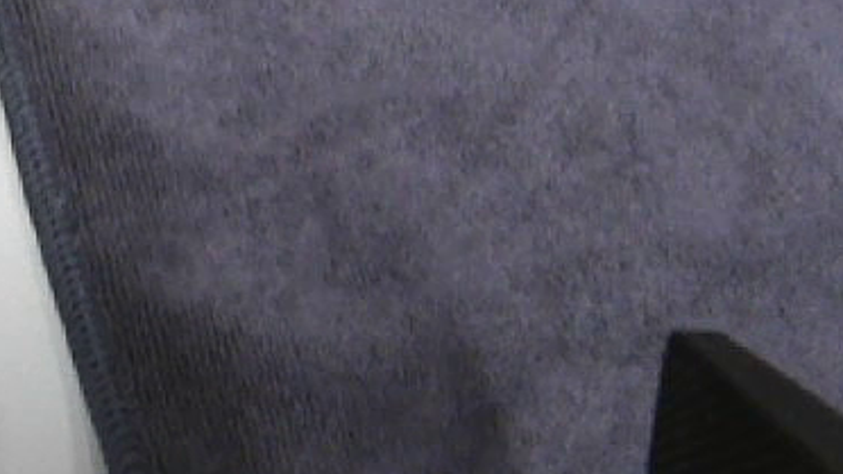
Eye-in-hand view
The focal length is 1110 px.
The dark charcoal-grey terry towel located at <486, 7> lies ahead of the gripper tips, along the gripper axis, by 11.9 cm.
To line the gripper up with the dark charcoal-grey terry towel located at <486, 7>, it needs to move 3.8 cm to the right.
